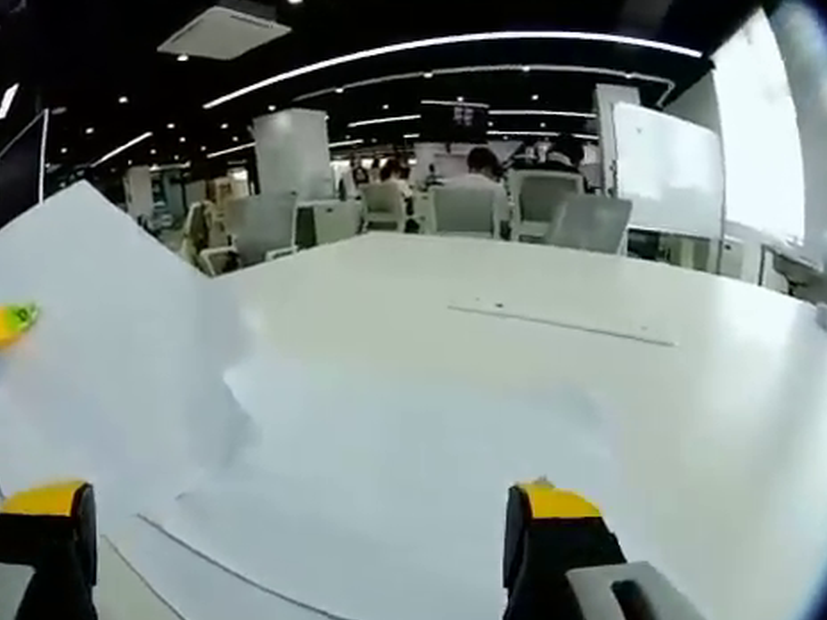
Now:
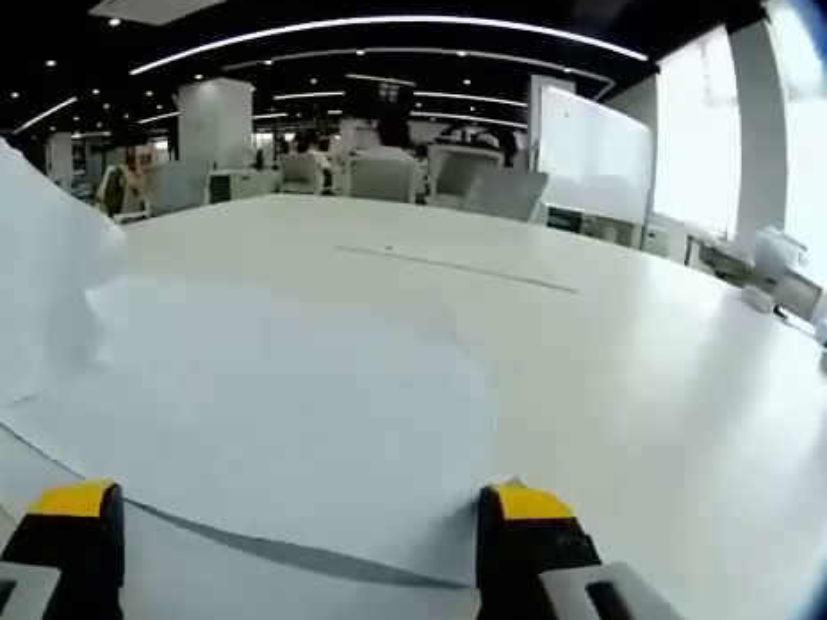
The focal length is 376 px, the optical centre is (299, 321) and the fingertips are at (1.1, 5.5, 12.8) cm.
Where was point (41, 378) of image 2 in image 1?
[195, 475]
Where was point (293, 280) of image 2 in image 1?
[416, 353]
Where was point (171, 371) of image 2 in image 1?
[324, 467]
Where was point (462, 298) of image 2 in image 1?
[574, 366]
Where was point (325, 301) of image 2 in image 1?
[452, 379]
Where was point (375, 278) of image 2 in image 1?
[491, 344]
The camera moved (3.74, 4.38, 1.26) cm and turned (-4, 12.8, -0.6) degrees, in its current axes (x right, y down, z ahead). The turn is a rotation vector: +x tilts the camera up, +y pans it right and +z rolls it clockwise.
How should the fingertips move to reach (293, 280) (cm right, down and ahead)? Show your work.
Same point in image 1: (416, 353)
Lens distortion: small
With the camera's turn undone = (416, 353) rotated by (4, -12.8, 0.6) degrees = (328, 327)
Shift in y = 327 - 280 = 47 px
Pixels from centre = 327 - 321 = 6 px
Depth = (focal length * move down - pixels from centre * move ahead) / shift = (376 * 4.38 - 6 * 1.26) / 47 = (1646.88 - 7.56) / 47 = 1639.32 / 47 = 34.9 cm
Right of the camera = (x - centre x) * depth / focal length = (293 - 299) * 34.9 / 376 = -0.6 cm
Down from the camera = (y - centre y) * depth / focal length = (280 - 321) * 34.9 / 376 = -3.8 cm
Offset = (right, down, depth) - fingertips = (-0.6, -3.8, 34.9) - (1.1, 5.5, 12.8) = (-1.7, -9.3, 22.1) cm
Between the fingers? no
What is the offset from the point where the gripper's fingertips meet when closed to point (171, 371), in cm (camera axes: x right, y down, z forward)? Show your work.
Same point in image 1: (324, 467)
Lens distortion: too large to triangulate
Depth ≈ 19.9 cm
Right of the camera ≈ -7.1 cm
Down from the camera ≈ 2.8 cm
Offset = (right, down, depth) - fingertips = (-7.1, 2.8, 19.9) - (1.1, 5.5, 12.8) = (-8.2, -2.7, 7.1) cm
Between the fingers? no
